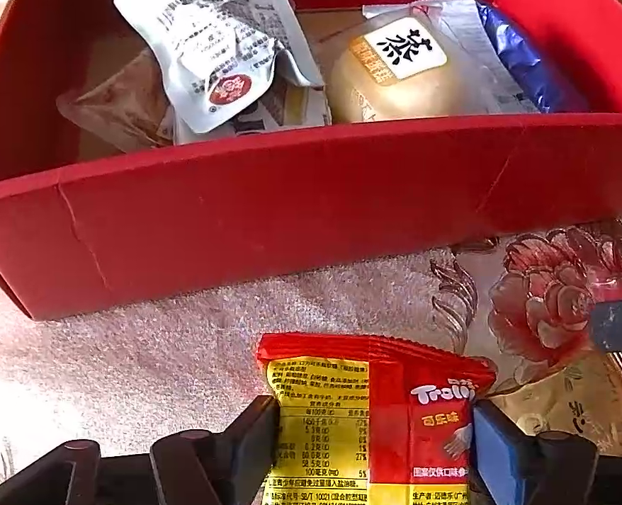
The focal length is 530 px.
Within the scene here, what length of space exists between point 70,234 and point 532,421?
15.2 centimetres

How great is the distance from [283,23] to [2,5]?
0.237m

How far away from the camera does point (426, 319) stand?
0.607 feet

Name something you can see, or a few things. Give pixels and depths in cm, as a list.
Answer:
- red box (309,216): 16.1 cm
- white pouch (217,39): 17.3 cm
- red-and-yellow gummy packet (365,450): 13.0 cm
- bun (394,74): 18.5 cm

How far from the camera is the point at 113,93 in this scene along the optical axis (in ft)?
0.615

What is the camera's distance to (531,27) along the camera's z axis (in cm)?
28.0

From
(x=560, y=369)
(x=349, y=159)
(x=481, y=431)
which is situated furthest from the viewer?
(x=560, y=369)

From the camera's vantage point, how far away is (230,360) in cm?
17.1

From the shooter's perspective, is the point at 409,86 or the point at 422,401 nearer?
the point at 422,401

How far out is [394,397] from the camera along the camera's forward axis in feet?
0.446

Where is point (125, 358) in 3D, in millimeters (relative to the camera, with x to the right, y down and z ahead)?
(-62, 34, 167)

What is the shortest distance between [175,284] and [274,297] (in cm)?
3.5

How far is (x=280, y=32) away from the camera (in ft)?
0.610

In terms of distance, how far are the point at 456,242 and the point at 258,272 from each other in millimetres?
77

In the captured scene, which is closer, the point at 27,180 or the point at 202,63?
the point at 27,180

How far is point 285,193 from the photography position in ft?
0.488

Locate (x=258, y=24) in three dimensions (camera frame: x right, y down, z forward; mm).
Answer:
(-21, -84, 183)

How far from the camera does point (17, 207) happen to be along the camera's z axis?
123 millimetres
